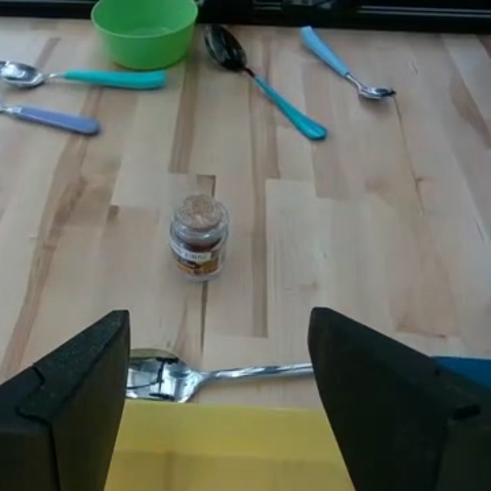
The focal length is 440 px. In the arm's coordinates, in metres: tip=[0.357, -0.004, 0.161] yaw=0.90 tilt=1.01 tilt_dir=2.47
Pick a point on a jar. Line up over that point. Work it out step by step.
Jar: pixel (199, 218)
Going straight down, the gripper lands at: (203, 475)
Offset right in the picture: about 0.001 m
Offset up in the picture: about 0.142 m
Picture right, in the arm's axes = (cos(yaw), sin(yaw)) = (cos(0.90), sin(0.90)) = (0.622, 0.783)
Picture up, in the arm's axes = (-sin(yaw), cos(yaw)) = (-0.783, 0.622)
Move = offset right * picture right + offset up * picture up = 0.001 * (0.622, 0.783) + 0.142 * (-0.783, 0.622) = (-0.111, 0.089) m
Goal = tip + move = (0.357, -0.004) + (-0.111, 0.089) = (0.246, 0.085) m
Distance to move = sqrt((-0.111)^2 + 0.089^2) = 0.142 m
Already lined up (within 0.02 m)? 0.142 >= 0.02, so no
